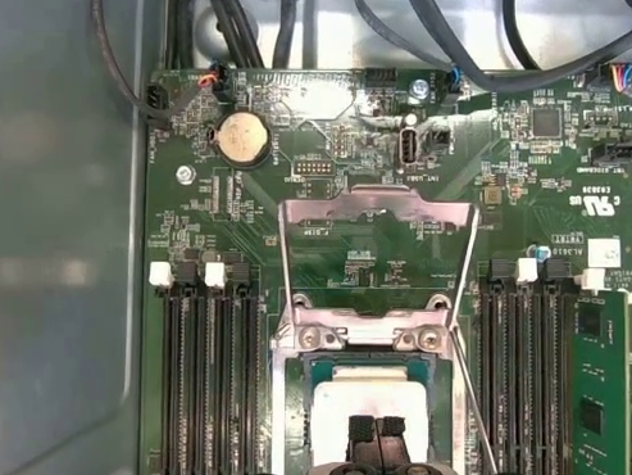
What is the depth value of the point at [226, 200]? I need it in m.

about 0.208 m

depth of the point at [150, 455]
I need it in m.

about 0.202 m

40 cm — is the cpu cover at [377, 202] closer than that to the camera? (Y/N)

Y

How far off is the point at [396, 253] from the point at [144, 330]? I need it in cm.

about 10.5 cm

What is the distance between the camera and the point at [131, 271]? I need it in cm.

about 20.2 cm

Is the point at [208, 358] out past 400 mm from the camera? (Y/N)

N

